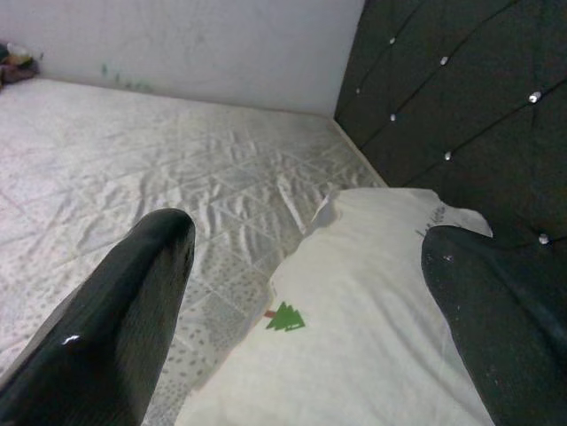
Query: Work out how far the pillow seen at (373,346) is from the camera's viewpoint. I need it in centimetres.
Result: Estimated at 36.0cm.
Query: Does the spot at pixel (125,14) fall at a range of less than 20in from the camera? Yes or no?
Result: no
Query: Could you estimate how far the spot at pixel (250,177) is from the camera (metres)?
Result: Close to 0.903m.
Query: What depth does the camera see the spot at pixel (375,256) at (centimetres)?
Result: 46.5cm, roughly.
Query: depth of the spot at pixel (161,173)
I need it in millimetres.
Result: The camera is 833mm from the spot at pixel (161,173).
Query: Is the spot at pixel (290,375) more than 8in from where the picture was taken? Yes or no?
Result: yes
